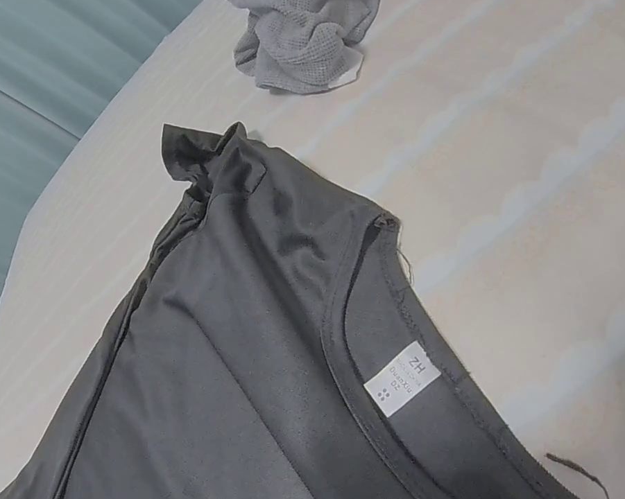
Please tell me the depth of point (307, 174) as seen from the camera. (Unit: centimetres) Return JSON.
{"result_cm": 24.3}
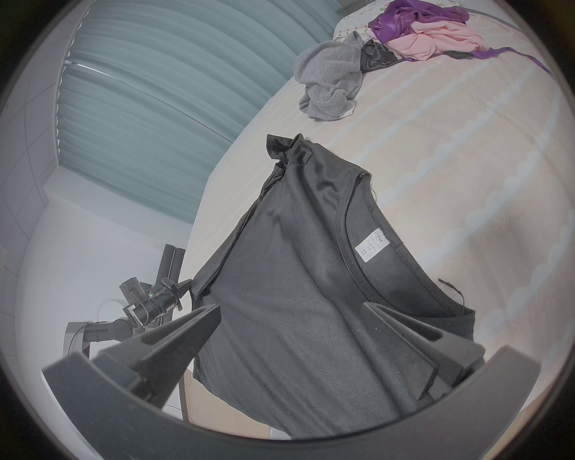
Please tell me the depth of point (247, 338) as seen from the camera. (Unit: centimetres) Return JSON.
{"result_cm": 22.0}
